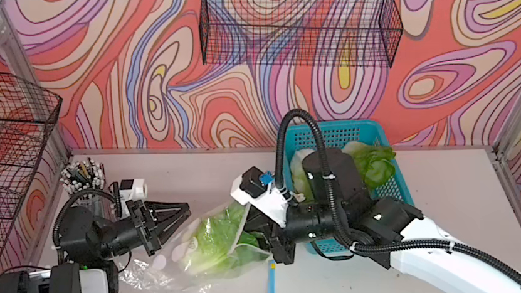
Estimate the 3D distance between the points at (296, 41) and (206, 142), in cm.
37.2
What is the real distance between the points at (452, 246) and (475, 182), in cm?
74.0
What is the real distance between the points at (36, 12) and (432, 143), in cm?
101.8
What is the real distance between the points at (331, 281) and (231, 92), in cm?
51.7
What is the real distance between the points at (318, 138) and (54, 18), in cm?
73.0
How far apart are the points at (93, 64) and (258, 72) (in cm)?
38.4
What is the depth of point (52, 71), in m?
1.068
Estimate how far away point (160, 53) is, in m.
1.051
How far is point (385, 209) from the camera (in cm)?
59.3
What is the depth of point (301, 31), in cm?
102.9
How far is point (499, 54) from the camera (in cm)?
105.2
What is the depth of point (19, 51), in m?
1.007
